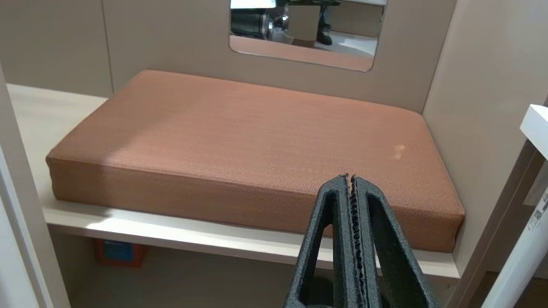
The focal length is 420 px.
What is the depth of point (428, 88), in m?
1.00
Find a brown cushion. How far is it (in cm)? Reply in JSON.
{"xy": [256, 140], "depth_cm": 76.3}
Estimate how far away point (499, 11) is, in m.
0.66
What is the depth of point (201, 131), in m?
0.76
